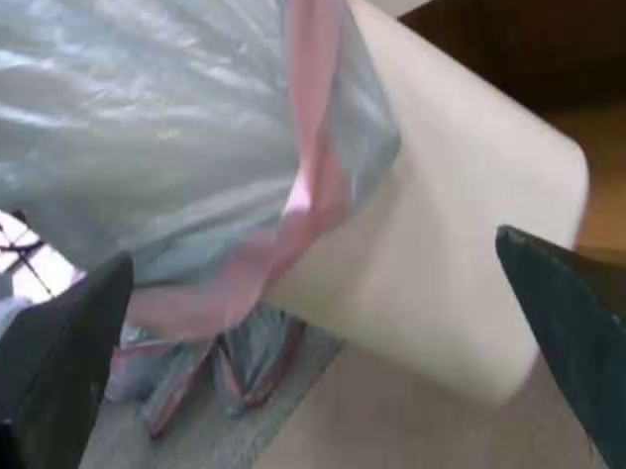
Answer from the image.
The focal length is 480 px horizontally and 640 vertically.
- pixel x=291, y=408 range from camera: 69 centimetres.
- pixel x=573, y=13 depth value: 71 centimetres.
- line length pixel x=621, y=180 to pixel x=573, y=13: 29 centimetres.
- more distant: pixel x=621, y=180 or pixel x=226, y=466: Pixel x=226, y=466.
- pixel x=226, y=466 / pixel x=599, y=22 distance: 70 centimetres.
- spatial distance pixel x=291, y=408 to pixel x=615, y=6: 60 centimetres.
